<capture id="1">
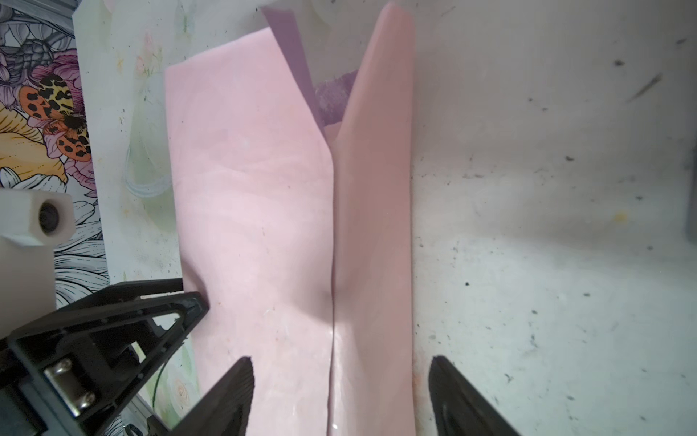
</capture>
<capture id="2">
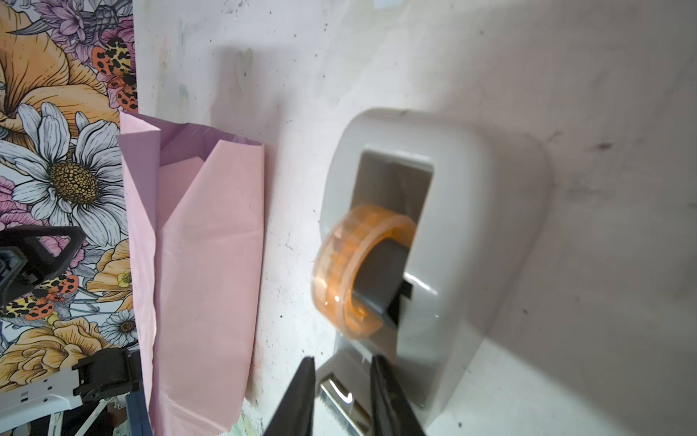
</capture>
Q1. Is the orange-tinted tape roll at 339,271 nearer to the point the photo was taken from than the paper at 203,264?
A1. Yes

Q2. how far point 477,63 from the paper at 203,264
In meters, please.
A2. 0.194 m

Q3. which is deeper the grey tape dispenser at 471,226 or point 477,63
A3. Point 477,63

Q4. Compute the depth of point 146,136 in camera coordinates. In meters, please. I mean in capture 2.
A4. 0.151 m

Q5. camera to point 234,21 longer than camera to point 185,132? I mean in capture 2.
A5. No

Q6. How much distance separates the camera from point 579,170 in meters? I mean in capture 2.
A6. 0.074 m

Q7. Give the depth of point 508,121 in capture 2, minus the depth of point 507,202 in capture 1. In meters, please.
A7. -0.047 m

